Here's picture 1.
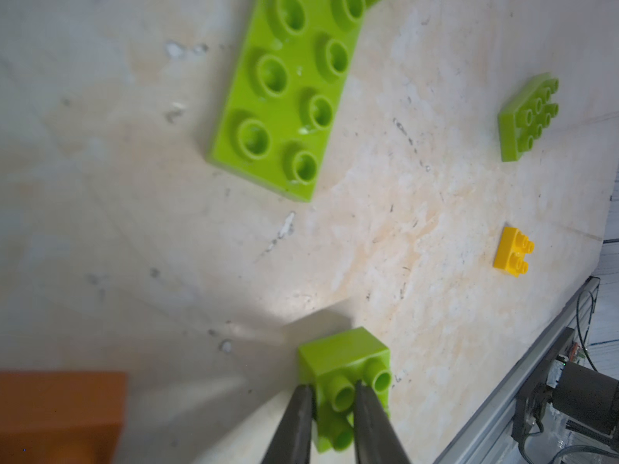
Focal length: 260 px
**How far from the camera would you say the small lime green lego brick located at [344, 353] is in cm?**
9.2

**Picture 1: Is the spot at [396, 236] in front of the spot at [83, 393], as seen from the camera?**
No

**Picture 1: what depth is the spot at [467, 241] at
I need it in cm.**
16.3

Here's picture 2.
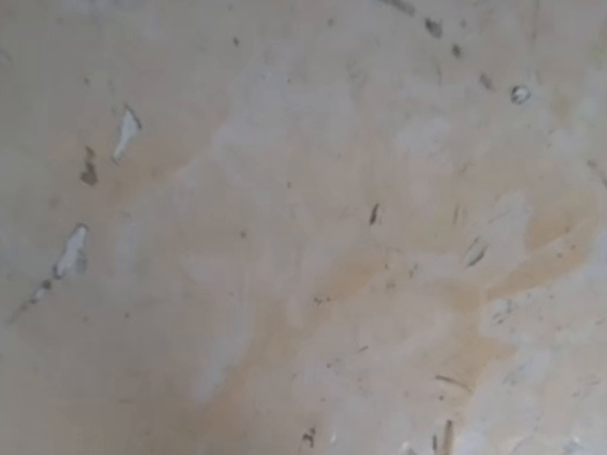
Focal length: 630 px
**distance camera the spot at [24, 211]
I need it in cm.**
10.8

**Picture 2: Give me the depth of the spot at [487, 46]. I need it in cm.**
11.5

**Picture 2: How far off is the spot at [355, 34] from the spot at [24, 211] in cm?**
6.3

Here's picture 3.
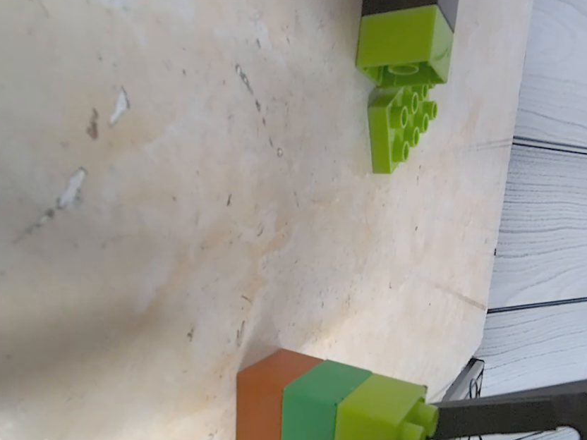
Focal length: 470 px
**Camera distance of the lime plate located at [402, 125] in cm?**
23.7

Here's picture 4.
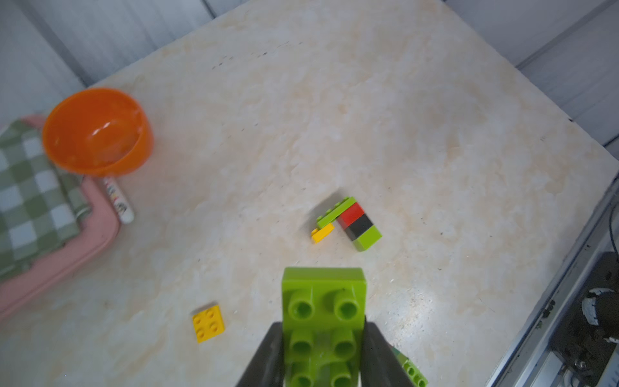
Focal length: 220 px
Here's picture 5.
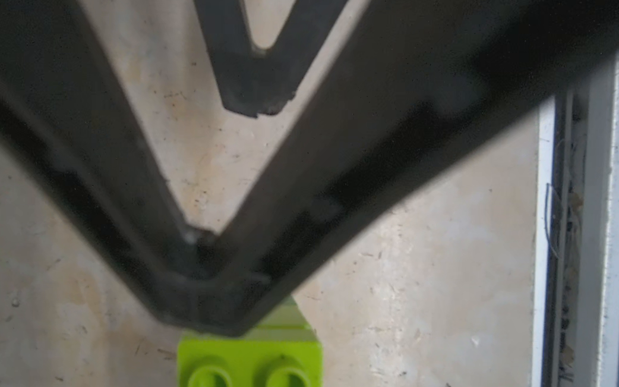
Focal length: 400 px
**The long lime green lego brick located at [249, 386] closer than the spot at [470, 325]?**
Yes

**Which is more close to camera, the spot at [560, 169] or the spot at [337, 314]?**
spot at [337, 314]

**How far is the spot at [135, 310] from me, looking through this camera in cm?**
13.7

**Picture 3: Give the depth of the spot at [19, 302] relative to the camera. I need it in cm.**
8.8

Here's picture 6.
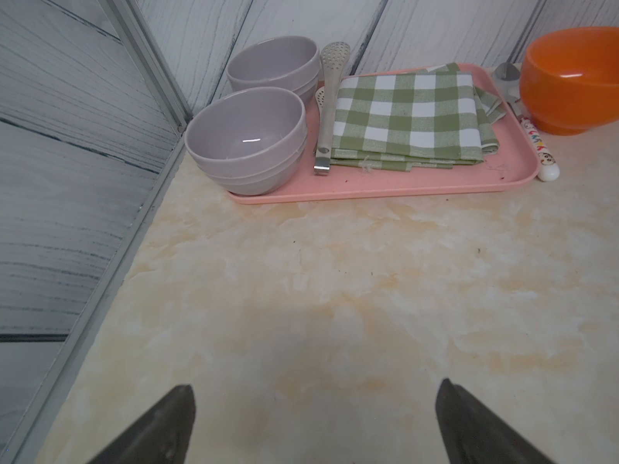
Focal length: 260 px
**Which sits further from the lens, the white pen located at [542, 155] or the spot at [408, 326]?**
white pen located at [542, 155]

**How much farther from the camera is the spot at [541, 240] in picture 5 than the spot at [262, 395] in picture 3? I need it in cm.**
2.5

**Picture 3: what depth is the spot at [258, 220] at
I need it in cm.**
16.1

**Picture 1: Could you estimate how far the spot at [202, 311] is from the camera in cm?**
7.8

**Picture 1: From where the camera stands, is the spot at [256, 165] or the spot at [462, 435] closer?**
spot at [256, 165]

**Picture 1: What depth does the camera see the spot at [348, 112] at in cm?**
9.8

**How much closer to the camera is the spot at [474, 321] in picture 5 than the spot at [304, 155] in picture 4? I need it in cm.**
17.7

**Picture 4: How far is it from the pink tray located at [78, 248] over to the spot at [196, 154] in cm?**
17.6

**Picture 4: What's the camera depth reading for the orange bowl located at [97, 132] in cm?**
30.1

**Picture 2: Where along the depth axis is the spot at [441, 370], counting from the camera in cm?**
11.4

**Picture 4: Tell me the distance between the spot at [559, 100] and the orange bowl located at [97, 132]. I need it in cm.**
79.6

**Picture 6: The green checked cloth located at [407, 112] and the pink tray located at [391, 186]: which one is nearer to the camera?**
pink tray

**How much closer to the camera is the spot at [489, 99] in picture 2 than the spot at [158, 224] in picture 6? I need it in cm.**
16.4

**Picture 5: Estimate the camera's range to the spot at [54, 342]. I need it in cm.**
13.0

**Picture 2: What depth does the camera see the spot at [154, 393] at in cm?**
10.9

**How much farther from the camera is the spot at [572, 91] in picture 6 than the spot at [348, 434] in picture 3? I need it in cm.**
9.0

